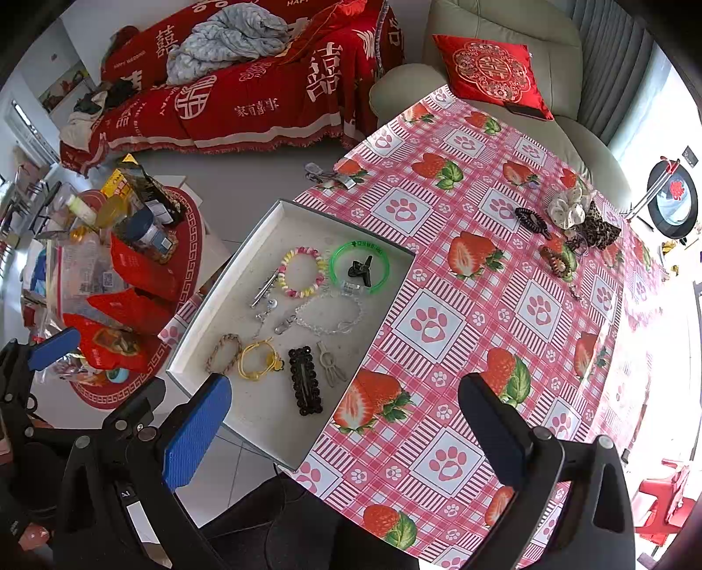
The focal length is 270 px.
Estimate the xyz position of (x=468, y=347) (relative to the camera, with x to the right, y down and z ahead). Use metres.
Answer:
(0.157, 0.060, 0.310)

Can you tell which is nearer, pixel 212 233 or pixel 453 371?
pixel 453 371

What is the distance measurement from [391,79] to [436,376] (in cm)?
86.9

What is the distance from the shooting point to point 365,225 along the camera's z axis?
0.379 meters

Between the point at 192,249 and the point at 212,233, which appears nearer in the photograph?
the point at 192,249

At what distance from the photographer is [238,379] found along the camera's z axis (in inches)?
12.22

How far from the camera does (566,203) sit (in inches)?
13.42

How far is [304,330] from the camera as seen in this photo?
327 mm

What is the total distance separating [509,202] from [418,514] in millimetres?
492

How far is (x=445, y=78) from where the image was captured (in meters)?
0.695

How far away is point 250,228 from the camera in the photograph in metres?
1.055

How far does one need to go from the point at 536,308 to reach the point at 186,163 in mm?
1731

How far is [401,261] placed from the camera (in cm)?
33.6

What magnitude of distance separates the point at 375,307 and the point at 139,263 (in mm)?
541

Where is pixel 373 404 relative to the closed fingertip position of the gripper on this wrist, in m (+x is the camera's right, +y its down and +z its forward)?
(0.034, 0.086, 0.168)

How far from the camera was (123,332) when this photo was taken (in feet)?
1.620

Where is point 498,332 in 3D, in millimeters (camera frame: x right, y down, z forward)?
(204, 43, 312)

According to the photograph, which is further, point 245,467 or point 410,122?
point 245,467

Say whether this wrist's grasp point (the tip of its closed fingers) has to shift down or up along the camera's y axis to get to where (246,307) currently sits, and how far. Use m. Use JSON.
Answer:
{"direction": "up", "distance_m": 0.026}

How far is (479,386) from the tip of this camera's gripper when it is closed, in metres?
0.065

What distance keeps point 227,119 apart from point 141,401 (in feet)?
4.300

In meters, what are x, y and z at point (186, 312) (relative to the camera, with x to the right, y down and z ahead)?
(-0.217, 0.018, 0.328)

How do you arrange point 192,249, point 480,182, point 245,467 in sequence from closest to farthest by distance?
1. point 480,182
2. point 192,249
3. point 245,467

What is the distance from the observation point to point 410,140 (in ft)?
1.460

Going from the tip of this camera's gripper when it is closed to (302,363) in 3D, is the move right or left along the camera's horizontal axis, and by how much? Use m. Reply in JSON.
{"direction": "left", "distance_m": 0.049}

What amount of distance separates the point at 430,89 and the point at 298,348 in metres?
0.847

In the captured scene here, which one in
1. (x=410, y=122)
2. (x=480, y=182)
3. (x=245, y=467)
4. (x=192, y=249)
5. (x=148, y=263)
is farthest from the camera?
(x=245, y=467)
